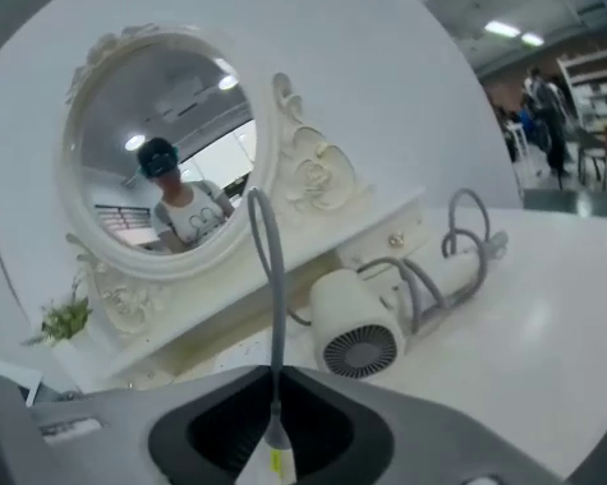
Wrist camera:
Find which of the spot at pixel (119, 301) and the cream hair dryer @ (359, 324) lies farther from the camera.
Looks like the spot at pixel (119, 301).

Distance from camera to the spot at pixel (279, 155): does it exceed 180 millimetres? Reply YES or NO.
YES

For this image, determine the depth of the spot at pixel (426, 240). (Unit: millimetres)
Somewhere near 306 millimetres.

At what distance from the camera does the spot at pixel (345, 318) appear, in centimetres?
13.4 centimetres, roughly.

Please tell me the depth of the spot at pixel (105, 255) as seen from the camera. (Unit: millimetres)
Approximately 297 millimetres.

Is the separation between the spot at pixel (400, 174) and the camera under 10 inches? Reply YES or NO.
NO

